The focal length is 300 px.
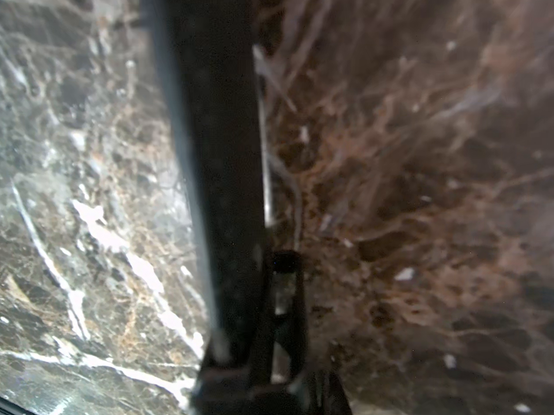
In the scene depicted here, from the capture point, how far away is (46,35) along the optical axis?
0.259ft

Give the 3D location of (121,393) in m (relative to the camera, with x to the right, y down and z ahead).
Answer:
(-0.079, 0.088, 0.151)

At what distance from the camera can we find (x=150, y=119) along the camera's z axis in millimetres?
78

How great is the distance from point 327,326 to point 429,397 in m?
0.035

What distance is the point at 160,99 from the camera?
7.4cm

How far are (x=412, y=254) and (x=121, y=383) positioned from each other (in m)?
0.151

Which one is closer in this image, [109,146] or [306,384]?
[306,384]

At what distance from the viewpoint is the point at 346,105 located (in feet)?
0.196

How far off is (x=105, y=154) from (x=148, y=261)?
34 mm

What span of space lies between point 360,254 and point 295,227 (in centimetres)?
1.7

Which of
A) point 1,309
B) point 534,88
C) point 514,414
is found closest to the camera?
point 534,88

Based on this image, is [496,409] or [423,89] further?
[496,409]

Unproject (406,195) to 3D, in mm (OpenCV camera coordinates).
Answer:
(28, -2, 63)

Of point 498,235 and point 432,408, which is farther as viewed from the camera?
point 432,408

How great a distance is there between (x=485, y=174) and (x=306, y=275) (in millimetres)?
47

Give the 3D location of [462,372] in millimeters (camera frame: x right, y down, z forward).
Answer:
(49, 41, 75)

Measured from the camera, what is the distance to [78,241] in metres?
0.110

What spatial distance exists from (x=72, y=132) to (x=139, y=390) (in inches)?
4.56

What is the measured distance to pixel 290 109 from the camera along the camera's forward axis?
0.210 feet

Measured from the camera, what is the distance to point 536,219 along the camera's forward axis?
2.18 inches

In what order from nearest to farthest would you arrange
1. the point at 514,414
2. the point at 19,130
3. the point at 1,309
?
the point at 514,414 → the point at 19,130 → the point at 1,309

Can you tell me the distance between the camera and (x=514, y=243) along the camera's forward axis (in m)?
0.059

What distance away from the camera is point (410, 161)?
2.35 inches
